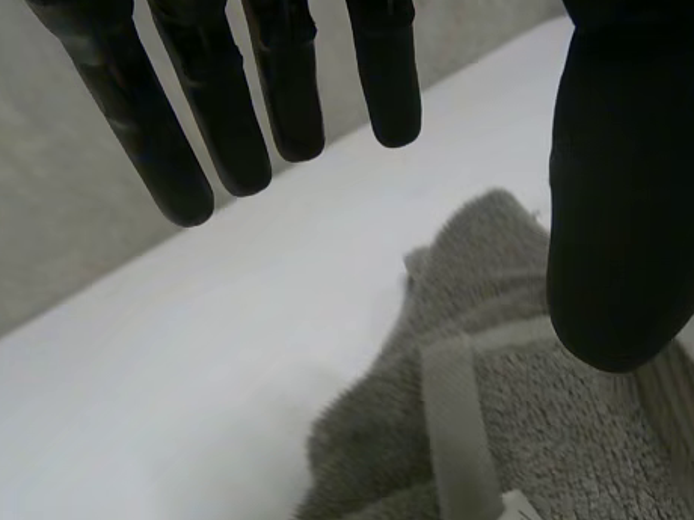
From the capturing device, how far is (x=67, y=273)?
612mm

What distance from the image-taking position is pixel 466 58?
84.2 cm

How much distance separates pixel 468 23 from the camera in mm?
834

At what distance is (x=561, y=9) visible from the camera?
0.93 meters

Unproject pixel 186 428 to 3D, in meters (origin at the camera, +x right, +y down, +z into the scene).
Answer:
(-0.102, 0.108, 0.380)

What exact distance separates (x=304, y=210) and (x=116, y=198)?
195 mm

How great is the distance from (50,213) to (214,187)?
16.9 cm

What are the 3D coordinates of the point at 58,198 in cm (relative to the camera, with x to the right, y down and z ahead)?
(-28.1, -6.0, 59.5)

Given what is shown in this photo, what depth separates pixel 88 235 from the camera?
2.024ft

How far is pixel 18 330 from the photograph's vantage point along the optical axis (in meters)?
0.59

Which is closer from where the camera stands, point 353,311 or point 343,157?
point 353,311

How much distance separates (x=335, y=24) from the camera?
0.72m

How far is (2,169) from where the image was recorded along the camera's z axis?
56.6cm

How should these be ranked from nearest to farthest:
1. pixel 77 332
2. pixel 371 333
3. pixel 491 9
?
1. pixel 371 333
2. pixel 77 332
3. pixel 491 9

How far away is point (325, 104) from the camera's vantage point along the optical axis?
0.73 m

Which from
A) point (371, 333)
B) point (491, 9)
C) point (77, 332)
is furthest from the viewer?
point (491, 9)

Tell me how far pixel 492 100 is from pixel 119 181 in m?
0.41

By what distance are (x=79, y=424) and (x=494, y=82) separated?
1.929 ft

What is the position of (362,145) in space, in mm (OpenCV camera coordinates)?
(19, -133, 697)

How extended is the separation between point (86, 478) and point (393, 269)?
0.24 meters

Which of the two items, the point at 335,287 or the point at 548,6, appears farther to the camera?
the point at 548,6

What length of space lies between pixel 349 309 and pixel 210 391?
0.11m
